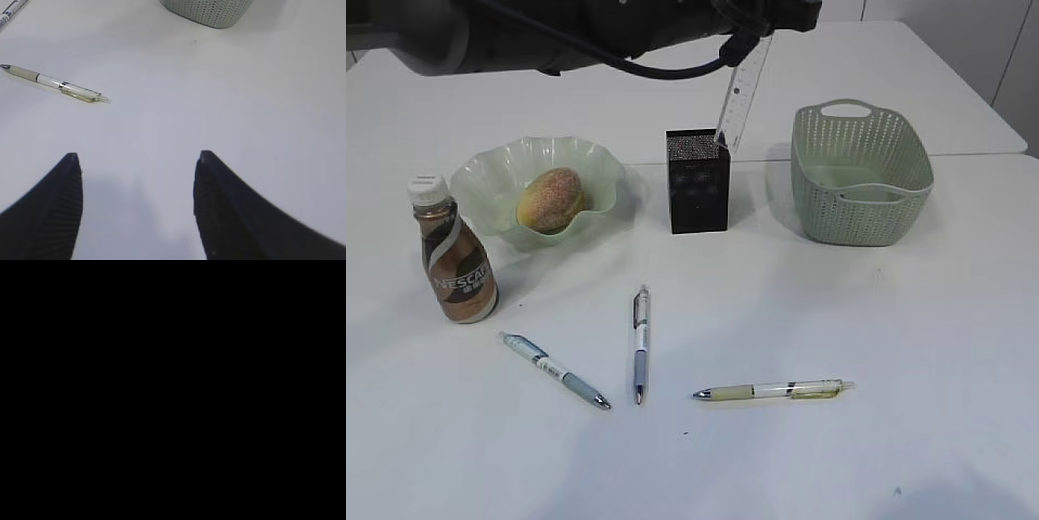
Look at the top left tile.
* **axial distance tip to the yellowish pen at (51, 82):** 0.278 m.
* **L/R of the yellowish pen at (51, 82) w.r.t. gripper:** Left.
